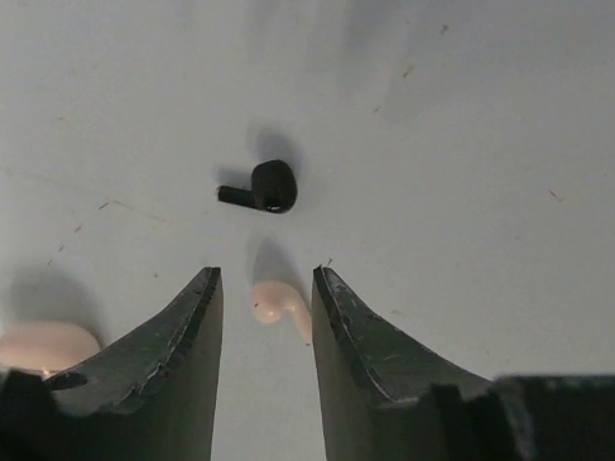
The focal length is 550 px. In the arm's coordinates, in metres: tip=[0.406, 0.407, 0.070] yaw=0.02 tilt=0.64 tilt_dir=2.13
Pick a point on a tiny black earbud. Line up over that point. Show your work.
Tiny black earbud: pixel (270, 196)
Going straight down, the gripper lands at: (316, 224)
Gap right in the image ≈ -0.013 m
Gap up in the image ≈ 0.012 m
Image right, in the arm's axes = (cos(yaw), sin(yaw)) = (cos(0.02), sin(0.02)) = (1.000, 0.020)
Image up, in the arm's axes = (-sin(yaw), cos(yaw)) = (-0.020, 1.000)
Move = gap right × image right + gap up × image up = -0.013 × (1.000, 0.020) + 0.012 × (-0.020, 1.000) = (-0.013, 0.012) m
Target = tip + move = (0.406, 0.407) + (-0.013, 0.012) = (0.393, 0.419) m
Distance to move = √((-0.013)² + 0.012²) = 0.018 m
Lined up before moving (within 0.02 m)? 0.018 < 0.02, so yes
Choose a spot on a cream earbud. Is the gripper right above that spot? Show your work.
Cream earbud: pixel (274, 296)
Going straight down, the gripper lands at: (316, 224)
Gap right in the image ≈ -0.014 m
Gap up in the image ≈ -0.028 m
Image right, in the arm's axes = (cos(yaw), sin(yaw)) = (cos(0.02), sin(0.02)) = (1.000, 0.020)
Image up, in the arm's axes = (-sin(yaw), cos(yaw)) = (-0.020, 1.000)
Move = gap right × image right + gap up × image up = -0.014 × (1.000, 0.020) + (-0.028) × (-0.020, 1.000) = (-0.013, -0.028) m
Target = tip + move = (0.406, 0.407) + (-0.013, -0.028) = (0.393, 0.379) m
Distance to move = √((-0.013)² + (-0.028)²) = 0.031 m
Lined up (within 0.02 m)? 0.031 ≥ 0.02, so no
